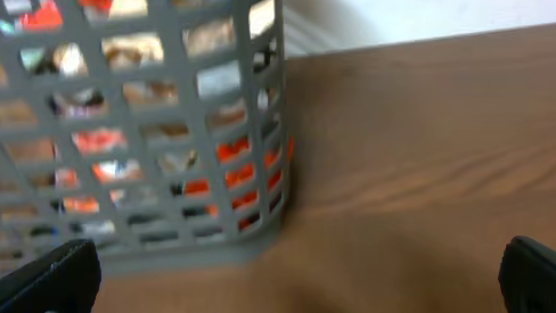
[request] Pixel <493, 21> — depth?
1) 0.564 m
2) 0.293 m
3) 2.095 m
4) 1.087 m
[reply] 1
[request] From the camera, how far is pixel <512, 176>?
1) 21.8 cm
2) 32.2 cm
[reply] 2
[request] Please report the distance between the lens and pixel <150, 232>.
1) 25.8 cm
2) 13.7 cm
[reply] 1
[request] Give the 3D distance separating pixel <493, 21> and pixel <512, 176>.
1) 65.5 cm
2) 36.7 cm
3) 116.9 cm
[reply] 2
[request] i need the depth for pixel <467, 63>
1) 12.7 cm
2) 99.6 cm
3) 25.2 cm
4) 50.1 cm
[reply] 4
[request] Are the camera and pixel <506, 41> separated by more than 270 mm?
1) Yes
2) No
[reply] 1
